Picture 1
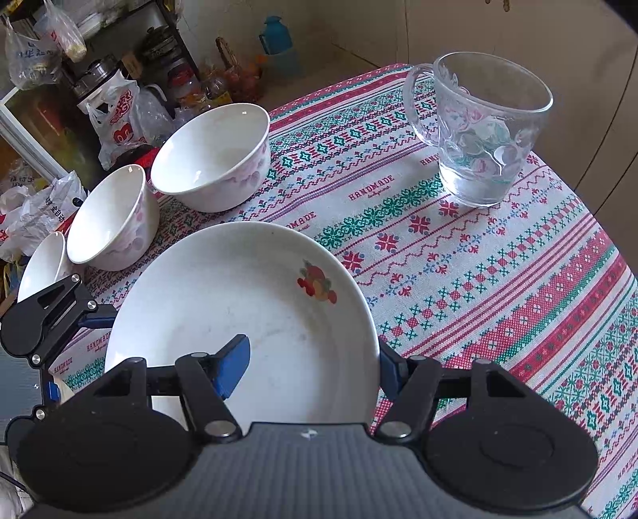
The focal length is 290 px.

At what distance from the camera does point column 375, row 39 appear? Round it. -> approx. 92 cm
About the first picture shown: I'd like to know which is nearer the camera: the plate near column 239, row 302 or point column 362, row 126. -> the plate near column 239, row 302
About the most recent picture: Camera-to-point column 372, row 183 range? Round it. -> approx. 23 cm
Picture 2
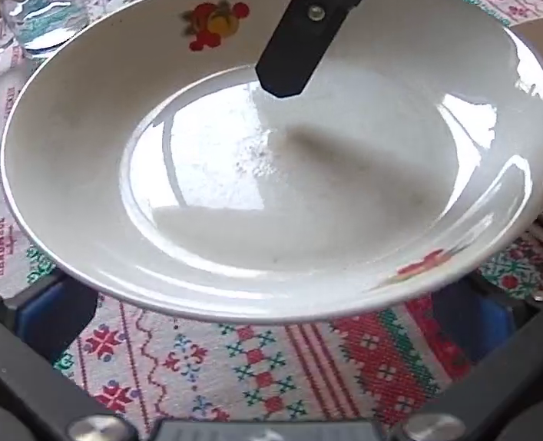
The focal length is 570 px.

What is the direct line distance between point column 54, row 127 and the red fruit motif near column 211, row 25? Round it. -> approx. 8 cm
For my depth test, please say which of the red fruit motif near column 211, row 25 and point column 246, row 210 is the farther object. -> the red fruit motif near column 211, row 25
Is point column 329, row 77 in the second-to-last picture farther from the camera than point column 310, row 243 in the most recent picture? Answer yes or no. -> yes
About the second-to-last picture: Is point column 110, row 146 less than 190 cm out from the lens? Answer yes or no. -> yes
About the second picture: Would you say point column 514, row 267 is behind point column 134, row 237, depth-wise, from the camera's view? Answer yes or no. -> yes
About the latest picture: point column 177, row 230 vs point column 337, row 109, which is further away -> point column 337, row 109
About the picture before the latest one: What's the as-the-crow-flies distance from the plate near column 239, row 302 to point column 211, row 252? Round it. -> approx. 3 cm
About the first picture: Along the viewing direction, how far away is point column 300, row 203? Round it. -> approx. 23 cm
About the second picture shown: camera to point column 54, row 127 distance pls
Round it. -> approx. 17 cm
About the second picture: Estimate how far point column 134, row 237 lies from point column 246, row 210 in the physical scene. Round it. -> approx. 3 cm
